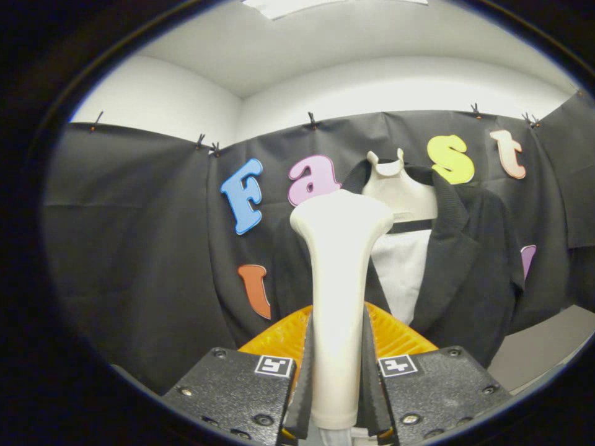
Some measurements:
farther one between the black jacket seen at (x=465, y=272) and the point at (x=499, y=181): point at (x=499, y=181)
depth at the pale mannequin bust seen at (x=400, y=192) (centimeters): 26
the point at (x=388, y=240)-the garment steamer seen at (x=338, y=272) closer to camera: garment steamer seen at (x=338, y=272)
